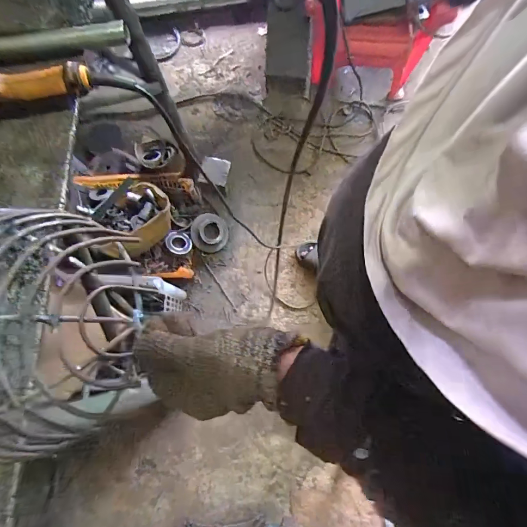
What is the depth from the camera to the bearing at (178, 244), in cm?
123.8
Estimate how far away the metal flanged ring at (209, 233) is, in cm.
125.6
